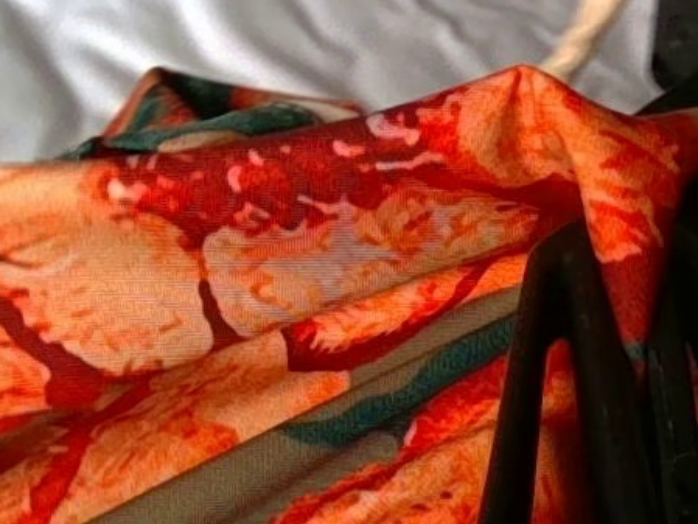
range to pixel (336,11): 55.0 centimeters.
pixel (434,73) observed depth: 55.5 centimeters.
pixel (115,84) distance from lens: 50.5 centimeters.
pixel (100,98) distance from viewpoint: 50.1 centimeters.
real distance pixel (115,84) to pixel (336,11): 12.2 centimeters.
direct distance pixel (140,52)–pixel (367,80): 11.2 centimeters.
